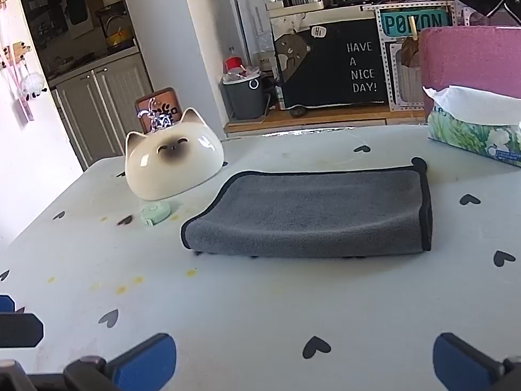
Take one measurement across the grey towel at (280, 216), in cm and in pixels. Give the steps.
Real size: about 29.7 cm
Opposite edges: (184, 224), (431, 204)
Size in the image = sqrt((431 - 184)^2 + (224 - 204)^2) = 248 px
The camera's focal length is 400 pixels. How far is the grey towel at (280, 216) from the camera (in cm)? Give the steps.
Distance = focal length * real size / size in the image = 400 * 29.7 / 248 = 47.9 cm
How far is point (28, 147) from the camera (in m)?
1.105
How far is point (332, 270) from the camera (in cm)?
41.5
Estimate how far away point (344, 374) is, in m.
0.311
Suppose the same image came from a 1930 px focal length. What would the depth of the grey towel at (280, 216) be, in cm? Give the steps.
Distance = focal length * real size / size in the image = 1930 * 29.7 / 248 = 231.1 cm
